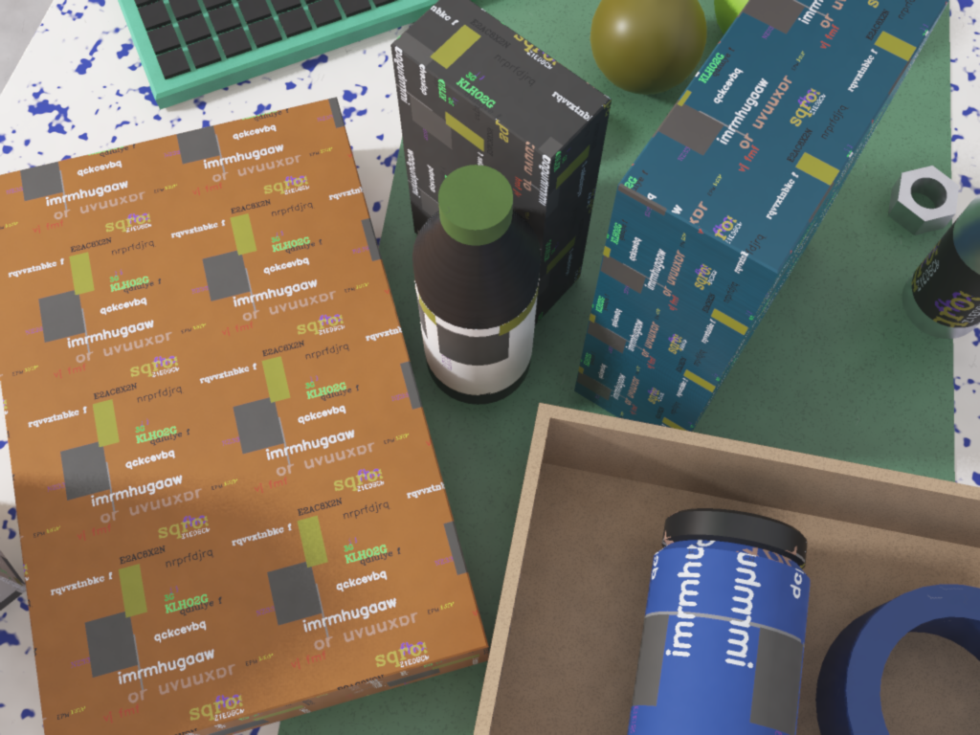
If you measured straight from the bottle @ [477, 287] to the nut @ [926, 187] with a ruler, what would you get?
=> 30.9 cm
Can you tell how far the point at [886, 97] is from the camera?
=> 40.1 cm
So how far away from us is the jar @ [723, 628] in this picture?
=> 46.5 cm
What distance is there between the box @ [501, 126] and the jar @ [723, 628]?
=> 23.2 cm
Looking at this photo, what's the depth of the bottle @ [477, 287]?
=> 46.3 cm
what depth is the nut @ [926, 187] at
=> 62.2 cm
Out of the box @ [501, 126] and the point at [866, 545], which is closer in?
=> the box @ [501, 126]
